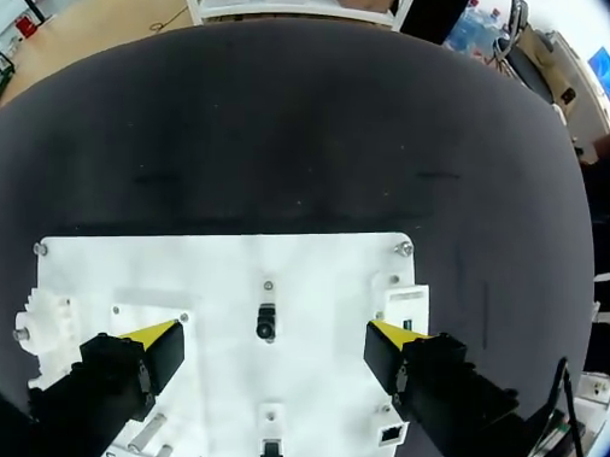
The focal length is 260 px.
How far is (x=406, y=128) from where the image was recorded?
17.8 centimetres

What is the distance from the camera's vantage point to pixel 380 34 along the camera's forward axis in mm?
201

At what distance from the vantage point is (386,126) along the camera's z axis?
0.176 m

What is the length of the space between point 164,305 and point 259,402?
8.4 cm

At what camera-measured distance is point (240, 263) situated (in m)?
0.144

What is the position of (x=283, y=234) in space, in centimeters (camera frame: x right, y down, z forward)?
(-1.3, 0.4, 15.3)

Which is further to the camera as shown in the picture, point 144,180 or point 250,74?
point 250,74

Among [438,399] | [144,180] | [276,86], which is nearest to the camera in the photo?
[438,399]

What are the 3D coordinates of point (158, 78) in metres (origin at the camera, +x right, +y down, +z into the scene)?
(-0.123, -0.132, 0.166)

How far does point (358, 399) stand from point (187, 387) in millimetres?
108

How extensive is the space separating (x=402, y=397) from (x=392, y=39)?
293mm

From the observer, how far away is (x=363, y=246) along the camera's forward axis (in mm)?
153

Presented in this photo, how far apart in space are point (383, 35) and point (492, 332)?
29.6 cm

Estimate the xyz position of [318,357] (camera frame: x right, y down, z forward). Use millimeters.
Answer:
(9, 76, 138)

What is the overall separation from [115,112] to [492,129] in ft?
1.163

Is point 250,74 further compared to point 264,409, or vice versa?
point 250,74

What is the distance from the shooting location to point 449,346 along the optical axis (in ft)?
0.224

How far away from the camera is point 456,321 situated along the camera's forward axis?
15.4cm

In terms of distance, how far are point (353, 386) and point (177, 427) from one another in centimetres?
12.0

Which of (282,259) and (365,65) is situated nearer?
(282,259)

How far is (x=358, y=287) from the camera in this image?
0.485ft

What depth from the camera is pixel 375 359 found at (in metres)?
0.090

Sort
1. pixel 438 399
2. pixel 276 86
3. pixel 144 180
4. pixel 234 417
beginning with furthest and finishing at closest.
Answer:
pixel 276 86, pixel 144 180, pixel 234 417, pixel 438 399
